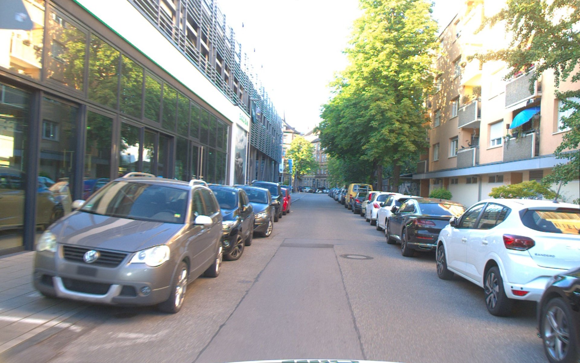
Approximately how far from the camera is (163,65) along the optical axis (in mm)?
15592

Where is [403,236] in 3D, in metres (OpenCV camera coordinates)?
(2.77, 1.41, 12.38)

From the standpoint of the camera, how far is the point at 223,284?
7.79 metres

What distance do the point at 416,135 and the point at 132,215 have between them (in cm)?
2917

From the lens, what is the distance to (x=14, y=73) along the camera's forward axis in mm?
8244

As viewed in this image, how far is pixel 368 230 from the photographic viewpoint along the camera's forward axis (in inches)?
772

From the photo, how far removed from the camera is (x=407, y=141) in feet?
105

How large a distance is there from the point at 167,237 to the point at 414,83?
28735mm

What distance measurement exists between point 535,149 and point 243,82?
19.6m

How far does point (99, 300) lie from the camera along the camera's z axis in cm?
506

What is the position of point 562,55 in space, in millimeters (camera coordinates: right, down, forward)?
(7709, -3360, 14030)

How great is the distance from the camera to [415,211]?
1183cm

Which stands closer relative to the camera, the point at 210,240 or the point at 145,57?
the point at 210,240

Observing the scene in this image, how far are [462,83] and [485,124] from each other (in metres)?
5.02

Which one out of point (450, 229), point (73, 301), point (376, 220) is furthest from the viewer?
point (376, 220)

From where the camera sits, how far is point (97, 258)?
513 cm

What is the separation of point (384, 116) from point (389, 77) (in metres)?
3.23

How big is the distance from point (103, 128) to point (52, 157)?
568 cm

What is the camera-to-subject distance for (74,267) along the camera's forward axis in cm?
501

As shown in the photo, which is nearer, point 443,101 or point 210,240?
point 210,240

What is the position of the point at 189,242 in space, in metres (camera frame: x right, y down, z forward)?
(-1.29, 0.75, 6.01)

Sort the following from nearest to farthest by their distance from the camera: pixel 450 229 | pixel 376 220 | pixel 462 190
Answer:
pixel 450 229 → pixel 376 220 → pixel 462 190
